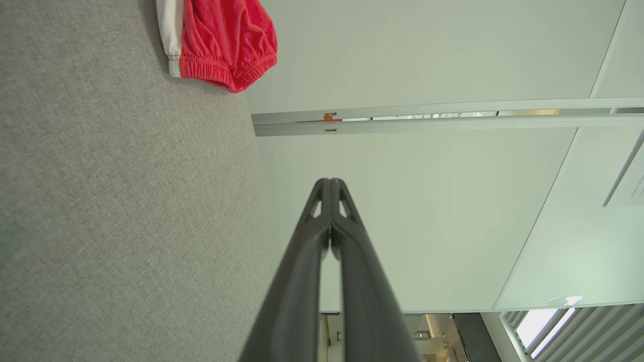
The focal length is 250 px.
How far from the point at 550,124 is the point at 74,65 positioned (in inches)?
39.10

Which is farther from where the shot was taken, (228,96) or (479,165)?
(479,165)

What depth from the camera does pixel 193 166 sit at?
238 millimetres

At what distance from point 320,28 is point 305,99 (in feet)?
0.61

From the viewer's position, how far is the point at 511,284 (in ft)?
3.53

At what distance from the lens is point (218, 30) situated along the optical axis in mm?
220

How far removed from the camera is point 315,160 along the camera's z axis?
0.80m

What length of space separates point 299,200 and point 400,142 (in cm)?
39.7

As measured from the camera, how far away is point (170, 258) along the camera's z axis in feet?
0.67

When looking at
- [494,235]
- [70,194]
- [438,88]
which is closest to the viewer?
[70,194]

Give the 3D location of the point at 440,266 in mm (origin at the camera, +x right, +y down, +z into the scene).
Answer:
(490, 392, 1005)

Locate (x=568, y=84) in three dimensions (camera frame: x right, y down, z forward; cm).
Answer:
(67.0, -23.8, 63.7)

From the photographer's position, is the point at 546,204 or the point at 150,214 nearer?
the point at 150,214

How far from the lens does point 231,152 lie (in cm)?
31.8

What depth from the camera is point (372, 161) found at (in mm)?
787

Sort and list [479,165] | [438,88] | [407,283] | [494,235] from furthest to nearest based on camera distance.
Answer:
[407,283], [494,235], [479,165], [438,88]

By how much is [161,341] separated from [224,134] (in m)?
0.22

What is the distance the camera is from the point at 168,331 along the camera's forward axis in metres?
0.20

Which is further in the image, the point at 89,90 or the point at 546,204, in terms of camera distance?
the point at 546,204

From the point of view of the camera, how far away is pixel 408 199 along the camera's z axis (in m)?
0.85

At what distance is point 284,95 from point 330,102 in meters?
0.14

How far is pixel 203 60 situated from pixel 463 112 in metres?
0.71

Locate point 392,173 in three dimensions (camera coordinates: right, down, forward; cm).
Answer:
(23.0, 0.4, 80.5)
